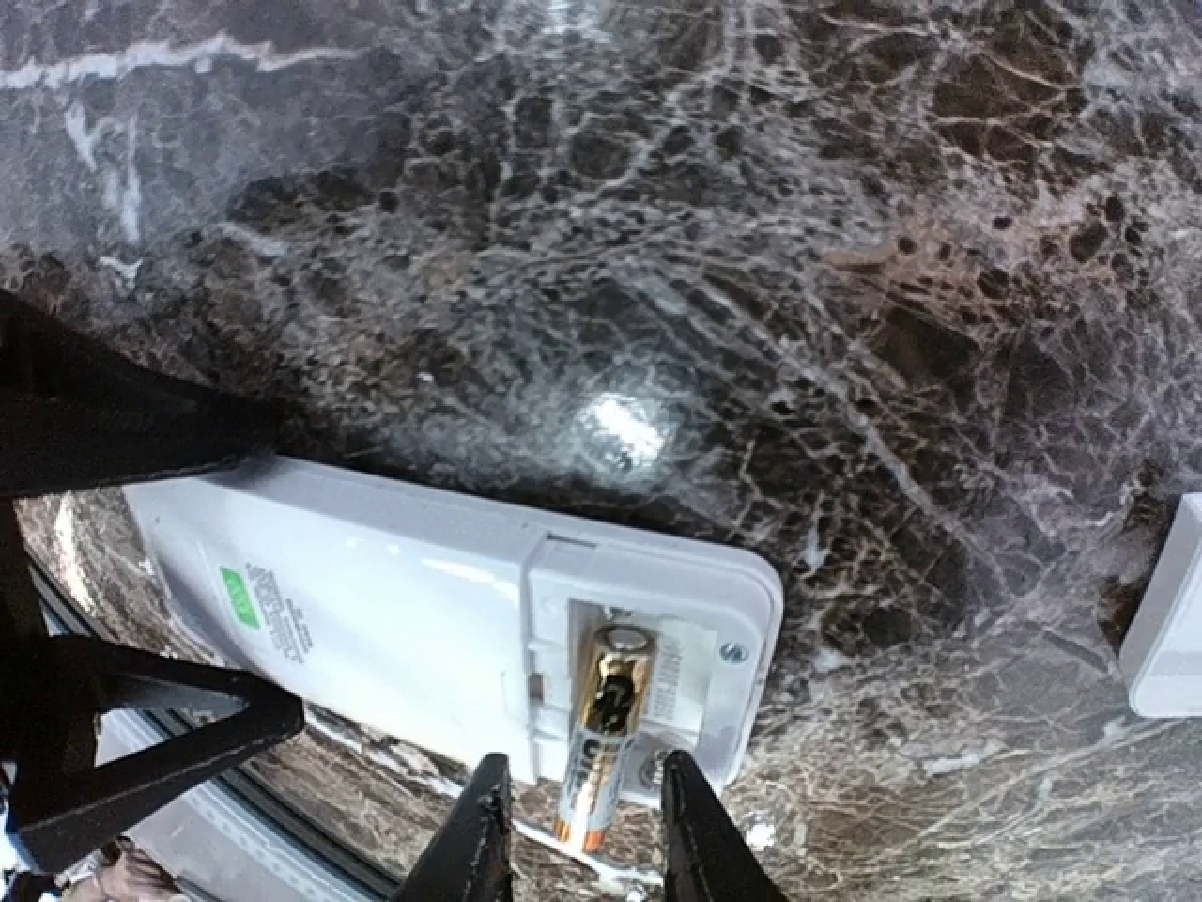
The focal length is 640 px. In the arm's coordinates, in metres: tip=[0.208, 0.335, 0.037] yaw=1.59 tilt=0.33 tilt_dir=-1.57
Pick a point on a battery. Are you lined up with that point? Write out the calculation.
Battery: pixel (615, 677)
Spot straight below the gripper: (593, 761)
Gap right in the image ≈ 0.001 m
Gap up in the image ≈ 0.015 m
Image right, in the arm's axes = (cos(yaw), sin(yaw)) = (cos(1.59), sin(1.59)) = (-0.019, 1.000)
Image up, in the arm's axes = (-sin(yaw), cos(yaw)) = (-1.000, -0.019)
Move = gap right · image right + gap up · image up = 0.001 · (-0.019, 1.000) + 0.015 · (-1.000, -0.019) = (-0.015, 0.001) m
Goal = tip + move = (0.208, 0.335) + (-0.015, 0.001) = (0.193, 0.336) m
Distance to move = √((-0.015)² + 0.001²) = 0.015 m
Lined up (within 0.02 m)? 0.015 < 0.02, so yes
